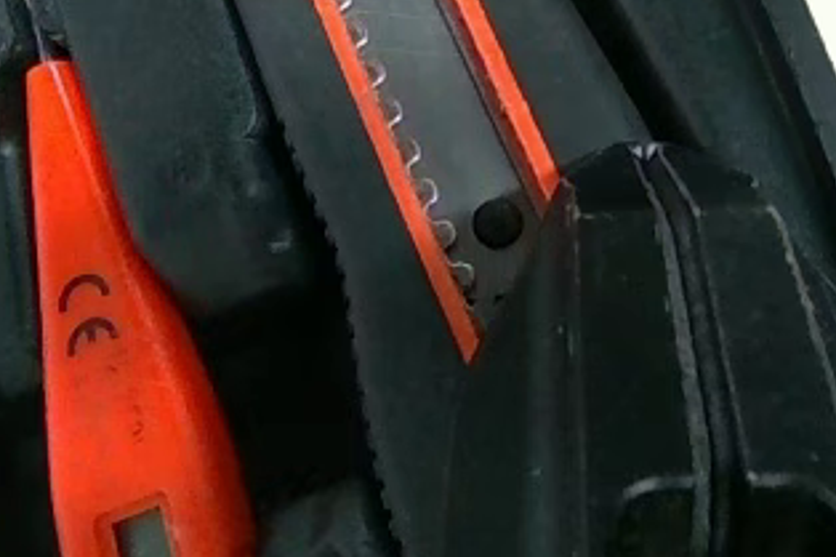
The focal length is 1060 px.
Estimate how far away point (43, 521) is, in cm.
10.6
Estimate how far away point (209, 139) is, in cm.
10.5
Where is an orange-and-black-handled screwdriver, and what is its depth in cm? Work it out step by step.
Position in the image: (147, 491)
Edge pixels: (46, 425), (214, 396)
Apparent span = sqrt((214 - 46)^2 + (425 - 396)^2) = 170 px
Real span: about 1.6 cm
Distance from the camera = focal length * real span / apparent span = 1060 * 1.6 / 170 = 10.0 cm
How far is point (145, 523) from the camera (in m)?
0.098
